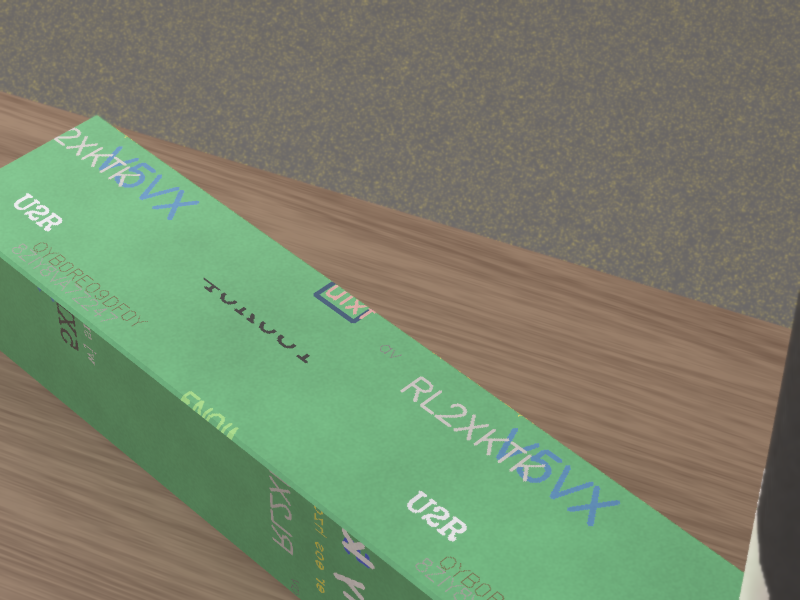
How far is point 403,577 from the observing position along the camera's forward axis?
0.412m

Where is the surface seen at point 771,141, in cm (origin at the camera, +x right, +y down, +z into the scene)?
(32.8, -14.0, 186.1)

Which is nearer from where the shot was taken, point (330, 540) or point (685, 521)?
point (330, 540)

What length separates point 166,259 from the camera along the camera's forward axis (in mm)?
476

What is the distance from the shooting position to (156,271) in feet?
1.553

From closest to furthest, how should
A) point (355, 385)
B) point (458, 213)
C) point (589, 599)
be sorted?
point (589, 599) → point (355, 385) → point (458, 213)

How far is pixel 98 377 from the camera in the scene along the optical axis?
47.1cm

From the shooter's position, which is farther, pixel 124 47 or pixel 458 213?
pixel 124 47

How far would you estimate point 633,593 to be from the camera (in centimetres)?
40.8

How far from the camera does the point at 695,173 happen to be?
182.8cm

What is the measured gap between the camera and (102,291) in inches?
18.44

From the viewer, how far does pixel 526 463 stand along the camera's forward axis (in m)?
0.432

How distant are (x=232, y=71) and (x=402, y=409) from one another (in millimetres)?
1510

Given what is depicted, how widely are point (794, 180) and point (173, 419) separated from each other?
143.0 centimetres

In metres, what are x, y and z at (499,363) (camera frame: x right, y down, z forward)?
(0.024, 0.015, 0.504)

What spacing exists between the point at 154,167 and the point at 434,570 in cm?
13.8

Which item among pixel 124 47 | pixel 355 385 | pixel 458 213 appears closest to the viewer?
pixel 355 385

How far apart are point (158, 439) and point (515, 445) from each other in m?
0.082

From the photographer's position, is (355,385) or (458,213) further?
(458,213)

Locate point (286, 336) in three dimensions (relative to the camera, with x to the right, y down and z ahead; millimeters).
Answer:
(-25, 8, 459)

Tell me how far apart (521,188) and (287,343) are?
4.476 feet

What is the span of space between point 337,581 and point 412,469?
0.028 meters

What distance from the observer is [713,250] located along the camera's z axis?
5.759ft
